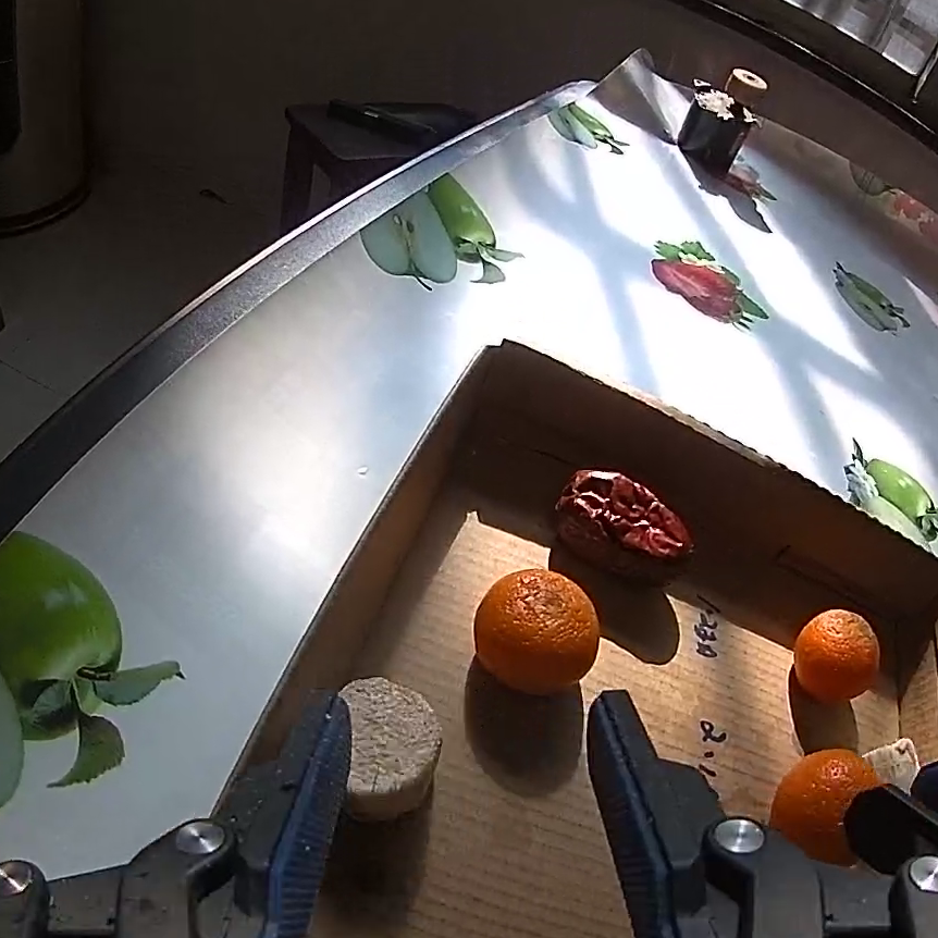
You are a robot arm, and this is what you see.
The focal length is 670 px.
Prompt: Quick check: the wrinkled red date located at column 615, row 523 wider than 1 cm? Answer yes or no.
Response: yes

Prompt: So how far away from us is the wrinkled red date located at column 615, row 523 in this picture? (in centimetres) Number only.
Response: 19.6

Prompt: Judging from the image, how far is the wrinkled red date located at column 615, row 523 from the round beige puck located at column 397, row 740? (in centimetres) Number only.
Response: 9.3

Prompt: What is the true length of the wrinkled red date located at column 615, row 523, not its size in pixels? (in centimetres) Number only.
Response: 4.3

